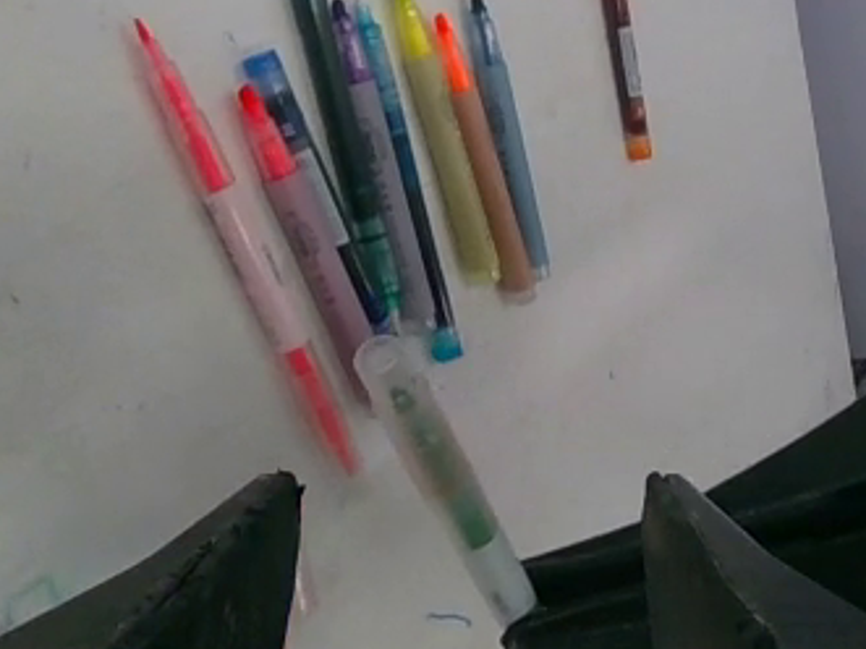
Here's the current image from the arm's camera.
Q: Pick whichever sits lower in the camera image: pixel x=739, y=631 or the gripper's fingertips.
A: Pixel x=739, y=631.
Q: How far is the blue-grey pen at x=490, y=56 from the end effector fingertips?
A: 0.240 meters.
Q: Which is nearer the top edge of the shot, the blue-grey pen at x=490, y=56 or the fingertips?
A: The blue-grey pen at x=490, y=56.
